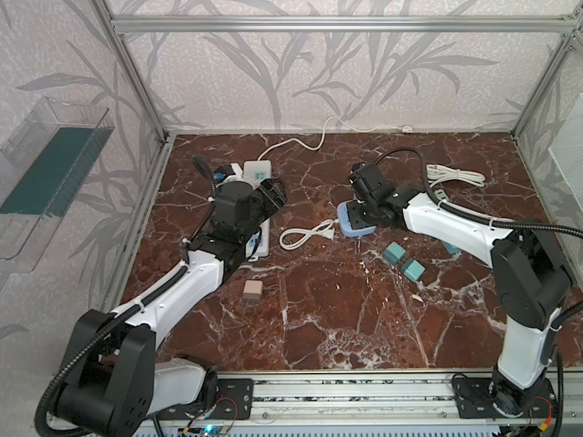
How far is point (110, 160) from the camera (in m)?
1.008
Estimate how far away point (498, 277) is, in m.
0.513
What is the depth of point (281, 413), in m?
0.747
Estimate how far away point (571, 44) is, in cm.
99.0
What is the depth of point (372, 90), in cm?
117.8
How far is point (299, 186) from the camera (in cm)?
111.2
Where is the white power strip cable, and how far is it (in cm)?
(406, 129), 125.9 cm
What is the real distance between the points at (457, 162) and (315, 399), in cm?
77.8
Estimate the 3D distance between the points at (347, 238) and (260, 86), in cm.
53.3
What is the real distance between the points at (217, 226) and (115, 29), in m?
0.646
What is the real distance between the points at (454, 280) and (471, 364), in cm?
19.0
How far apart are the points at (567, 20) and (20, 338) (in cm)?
141.5
